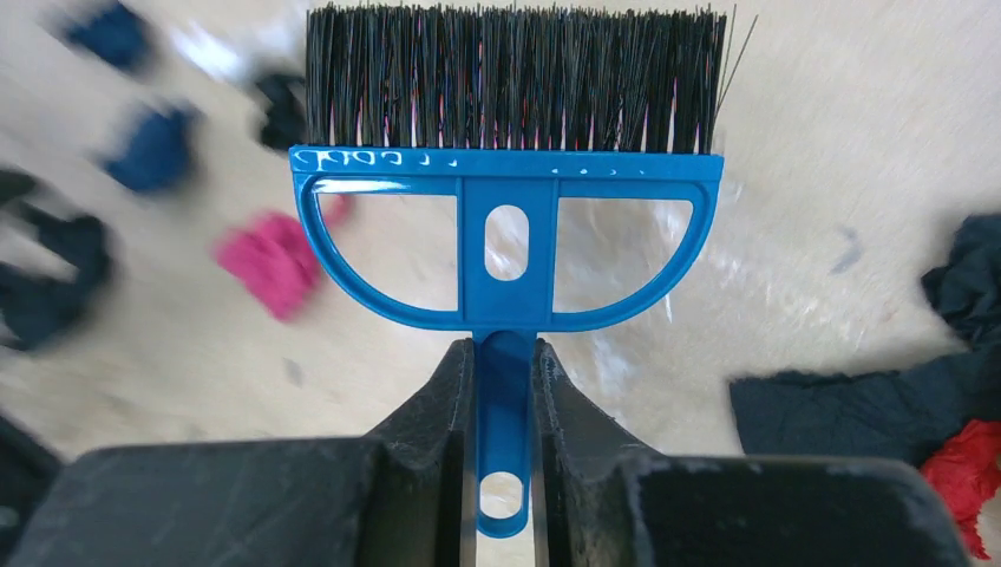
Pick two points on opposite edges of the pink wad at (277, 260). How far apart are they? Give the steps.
Physical size ≈ 4.8 cm
Edges: (244, 229), (311, 293)
Size in the image = √((311 - 244)² + (293 - 229)²) = 93 px
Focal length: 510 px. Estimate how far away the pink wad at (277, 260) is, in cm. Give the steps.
Depth = focal length · physical size / size in the image = 510 · 4.8 / 93 = 26.3 cm
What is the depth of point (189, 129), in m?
0.271
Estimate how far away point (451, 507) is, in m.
0.062
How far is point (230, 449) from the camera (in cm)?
3.4
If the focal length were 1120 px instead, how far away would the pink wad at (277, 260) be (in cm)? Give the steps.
Depth = focal length · physical size / size in the image = 1120 · 4.8 / 93 = 57.8 cm
